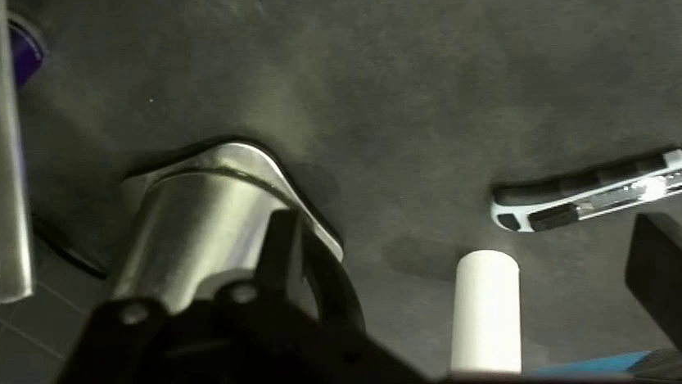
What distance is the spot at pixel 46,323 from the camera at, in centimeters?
The depth is 58.7 cm.
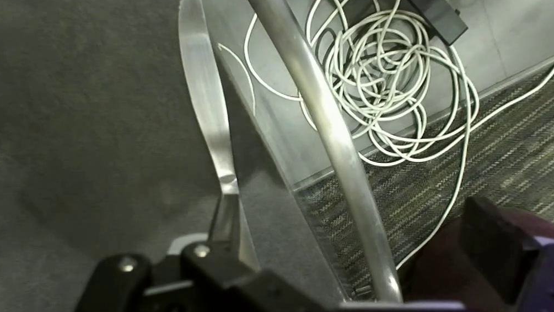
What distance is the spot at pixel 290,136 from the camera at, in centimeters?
The depth is 121.4 cm.
